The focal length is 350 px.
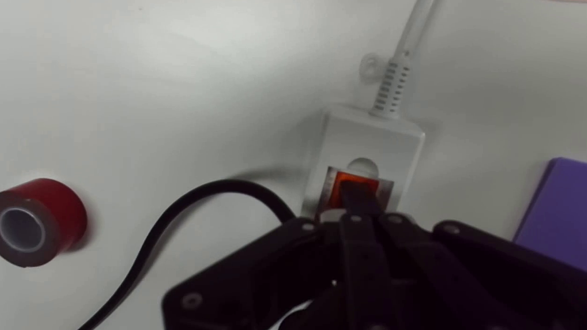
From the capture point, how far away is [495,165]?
0.200 meters

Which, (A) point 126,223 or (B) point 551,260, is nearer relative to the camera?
(B) point 551,260

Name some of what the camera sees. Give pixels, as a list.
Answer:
- red switch [336, 195]

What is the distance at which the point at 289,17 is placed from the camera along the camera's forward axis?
187 millimetres

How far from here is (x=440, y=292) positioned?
8.4 centimetres

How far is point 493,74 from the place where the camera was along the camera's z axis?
18.7 centimetres

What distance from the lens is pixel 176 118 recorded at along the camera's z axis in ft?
0.680

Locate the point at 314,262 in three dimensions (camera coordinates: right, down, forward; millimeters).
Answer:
(8, 34, 122)

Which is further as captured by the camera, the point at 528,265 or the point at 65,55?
the point at 65,55

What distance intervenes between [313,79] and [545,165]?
14.1 cm

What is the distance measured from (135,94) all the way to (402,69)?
153mm

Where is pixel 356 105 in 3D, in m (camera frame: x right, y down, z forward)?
(0.036, -0.034, 0.197)

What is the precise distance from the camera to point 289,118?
0.202 m

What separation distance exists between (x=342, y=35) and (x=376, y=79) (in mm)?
31

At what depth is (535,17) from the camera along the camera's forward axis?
0.178 m

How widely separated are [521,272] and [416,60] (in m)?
0.124

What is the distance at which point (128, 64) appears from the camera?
201 mm

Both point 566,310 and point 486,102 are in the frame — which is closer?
point 566,310
